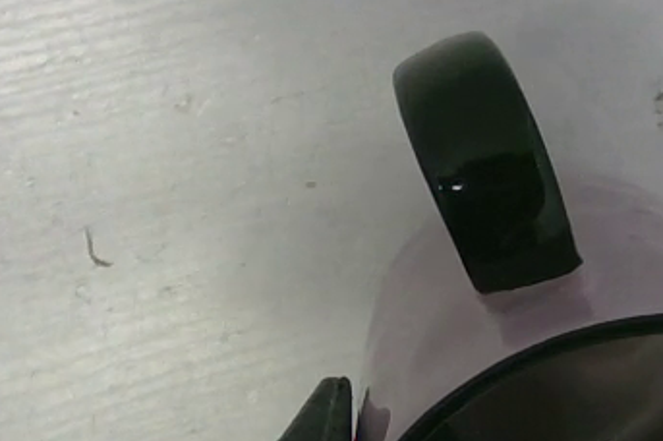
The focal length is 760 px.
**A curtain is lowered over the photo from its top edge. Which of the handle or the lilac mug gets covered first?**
the handle

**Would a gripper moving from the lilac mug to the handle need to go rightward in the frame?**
no

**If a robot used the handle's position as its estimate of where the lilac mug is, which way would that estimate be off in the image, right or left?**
left

